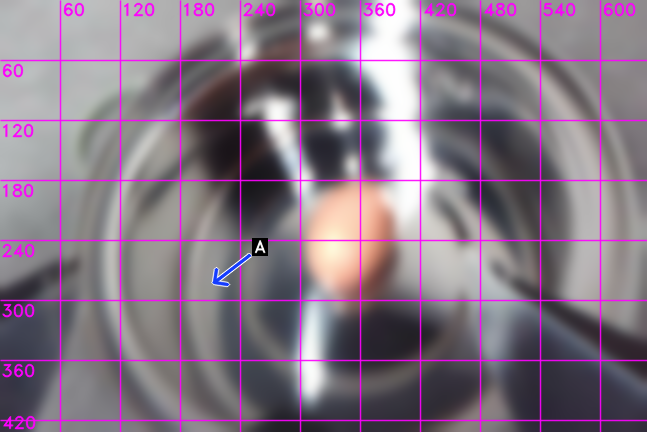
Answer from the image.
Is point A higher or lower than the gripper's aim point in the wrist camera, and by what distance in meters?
down 0.111 m
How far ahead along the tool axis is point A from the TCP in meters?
0.163 m
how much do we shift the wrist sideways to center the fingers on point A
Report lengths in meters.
left 0.038 m
